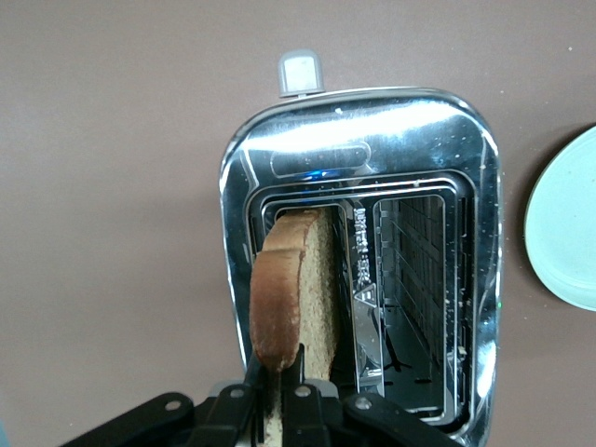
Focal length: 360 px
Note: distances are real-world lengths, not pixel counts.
(1) How far does point (18, 83) sit from point (315, 191)?
Solution: 35.2 centimetres.
(2) For this image, is point (18, 83) less than 80 centimetres away from the camera?
Solution: Yes.
(3) which is nearer, point (125, 277) or point (347, 158)
Solution: Point (347, 158).
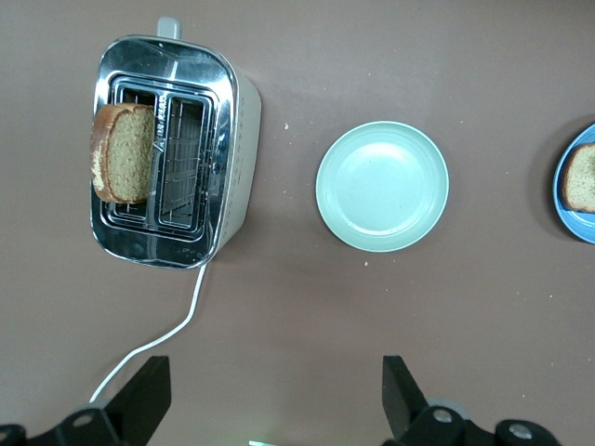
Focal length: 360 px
(4) How far does point (205, 240) sit from point (369, 368)?
Solution: 40.1 centimetres.
(5) For this image, is point (557, 229) less than 30 centimetres away from the camera?
Solution: No.
(6) which is nearer, point (205, 240) or point (99, 384)
Solution: Point (205, 240).
